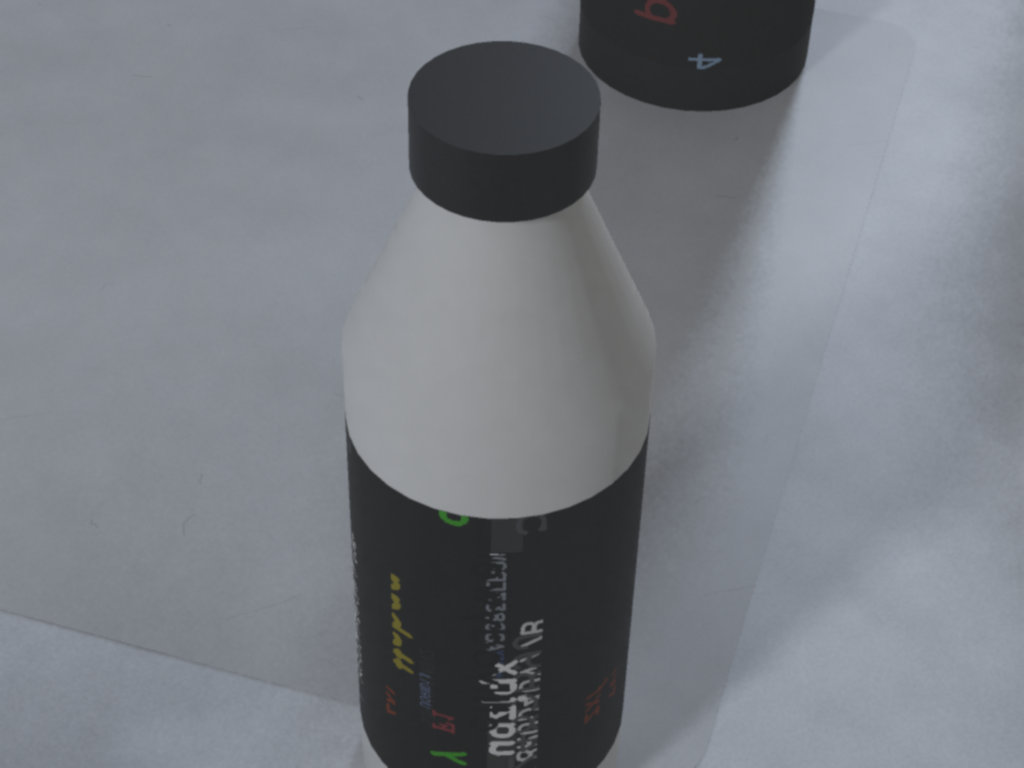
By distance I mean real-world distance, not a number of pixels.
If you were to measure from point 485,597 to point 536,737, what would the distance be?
0.043 metres

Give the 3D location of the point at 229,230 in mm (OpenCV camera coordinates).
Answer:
(-76, -41, 552)

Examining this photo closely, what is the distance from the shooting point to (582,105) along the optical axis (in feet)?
1.034

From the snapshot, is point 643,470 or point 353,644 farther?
point 353,644

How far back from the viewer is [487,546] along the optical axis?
13.71 inches

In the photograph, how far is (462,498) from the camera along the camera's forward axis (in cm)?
34.1

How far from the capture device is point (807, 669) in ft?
1.470

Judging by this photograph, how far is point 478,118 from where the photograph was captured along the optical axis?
1.025 ft

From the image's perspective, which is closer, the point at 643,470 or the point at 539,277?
the point at 539,277

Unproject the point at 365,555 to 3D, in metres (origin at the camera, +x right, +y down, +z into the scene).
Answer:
(-0.027, 0.031, 0.371)

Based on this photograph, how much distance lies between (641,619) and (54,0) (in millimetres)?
297

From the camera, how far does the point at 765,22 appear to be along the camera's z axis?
1.901ft

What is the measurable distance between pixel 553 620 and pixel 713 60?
0.261 m

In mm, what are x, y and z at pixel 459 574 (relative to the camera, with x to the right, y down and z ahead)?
(-9, 33, 354)

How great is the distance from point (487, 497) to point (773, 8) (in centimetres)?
27.9

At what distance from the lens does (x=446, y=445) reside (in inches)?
13.13

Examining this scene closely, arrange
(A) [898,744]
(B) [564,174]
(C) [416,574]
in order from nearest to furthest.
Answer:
(B) [564,174] → (C) [416,574] → (A) [898,744]

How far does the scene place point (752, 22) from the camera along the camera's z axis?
0.577 meters

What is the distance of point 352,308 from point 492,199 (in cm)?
4.9

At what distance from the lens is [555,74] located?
0.321 m

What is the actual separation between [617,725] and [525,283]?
125mm

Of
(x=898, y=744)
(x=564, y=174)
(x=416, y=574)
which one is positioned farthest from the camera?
(x=898, y=744)

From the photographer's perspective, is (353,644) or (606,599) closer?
(606,599)
